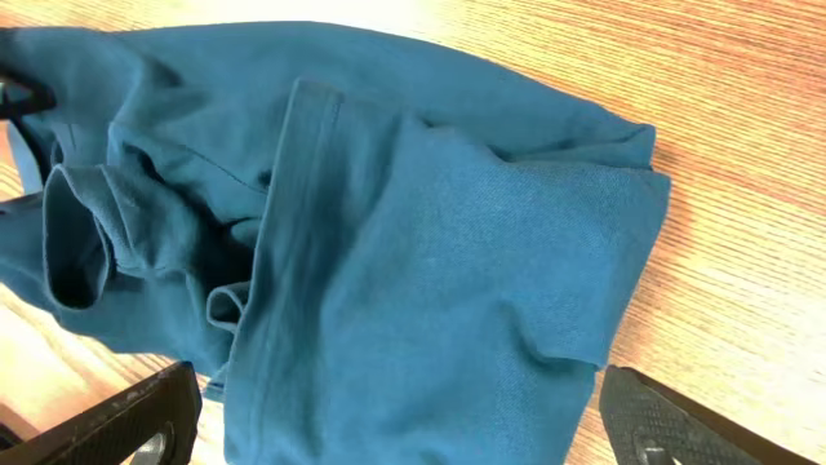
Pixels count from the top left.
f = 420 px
- remaining end effector advance to the fabric at x=342, y=218: 129 millimeters.
- L/R of the fabric at x=342, y=218 w.r.t. gripper: Left.
